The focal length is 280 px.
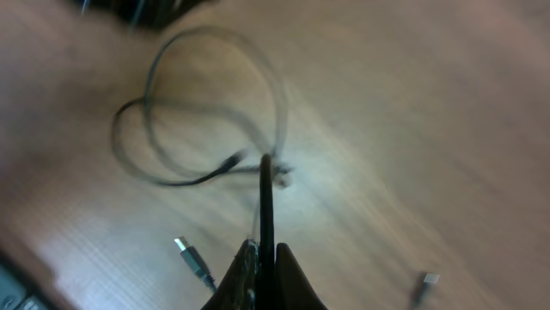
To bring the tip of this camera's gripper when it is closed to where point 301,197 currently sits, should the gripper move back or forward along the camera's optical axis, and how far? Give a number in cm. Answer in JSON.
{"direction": "forward", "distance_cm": 25.4}

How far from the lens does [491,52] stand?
407 millimetres

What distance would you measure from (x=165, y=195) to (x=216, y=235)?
7.6cm

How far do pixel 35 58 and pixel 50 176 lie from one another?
141 millimetres

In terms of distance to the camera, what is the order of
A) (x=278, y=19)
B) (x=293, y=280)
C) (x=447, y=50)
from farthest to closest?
(x=447, y=50)
(x=278, y=19)
(x=293, y=280)

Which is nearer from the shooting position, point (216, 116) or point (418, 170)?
point (216, 116)

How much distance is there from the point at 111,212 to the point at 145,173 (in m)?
0.058

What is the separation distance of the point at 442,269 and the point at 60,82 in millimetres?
530

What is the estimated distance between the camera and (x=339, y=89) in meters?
0.370

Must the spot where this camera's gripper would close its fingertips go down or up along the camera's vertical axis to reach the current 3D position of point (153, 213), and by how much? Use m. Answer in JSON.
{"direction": "down", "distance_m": 0.034}

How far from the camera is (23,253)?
0.303 meters

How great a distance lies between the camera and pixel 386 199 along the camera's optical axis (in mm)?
363

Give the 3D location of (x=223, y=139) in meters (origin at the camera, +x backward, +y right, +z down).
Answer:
(-0.343, -0.061, -0.017)

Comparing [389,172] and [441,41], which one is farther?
[441,41]

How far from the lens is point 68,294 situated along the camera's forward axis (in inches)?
11.99

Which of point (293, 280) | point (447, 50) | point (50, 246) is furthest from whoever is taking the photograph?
point (447, 50)

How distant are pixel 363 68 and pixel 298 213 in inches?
8.35

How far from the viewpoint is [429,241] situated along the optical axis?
365mm

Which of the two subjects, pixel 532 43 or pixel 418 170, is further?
pixel 532 43

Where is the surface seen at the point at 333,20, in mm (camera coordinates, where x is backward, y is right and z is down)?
(-379, 83, -182)

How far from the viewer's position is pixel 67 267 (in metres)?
0.307

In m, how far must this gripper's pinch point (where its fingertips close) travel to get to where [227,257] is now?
0.257

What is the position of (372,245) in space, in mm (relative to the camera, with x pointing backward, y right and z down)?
(-354, 127, 117)

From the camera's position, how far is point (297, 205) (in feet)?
1.139

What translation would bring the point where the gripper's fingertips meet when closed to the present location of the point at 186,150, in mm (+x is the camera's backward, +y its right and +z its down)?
(-242, -104, -39)

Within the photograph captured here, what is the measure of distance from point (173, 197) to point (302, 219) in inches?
6.25

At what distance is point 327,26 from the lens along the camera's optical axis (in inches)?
14.85
